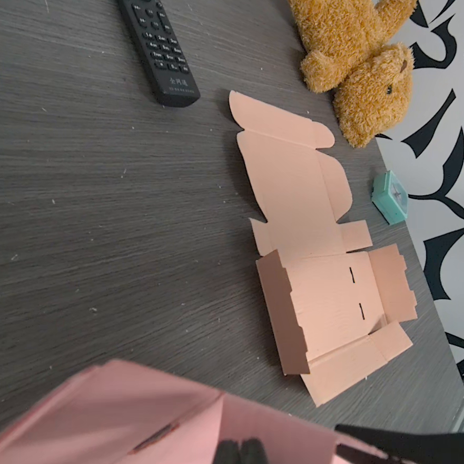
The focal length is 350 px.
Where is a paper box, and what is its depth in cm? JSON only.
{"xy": [341, 298], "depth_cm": 42.6}
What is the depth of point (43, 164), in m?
0.232
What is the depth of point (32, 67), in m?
0.244
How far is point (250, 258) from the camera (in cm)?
34.1
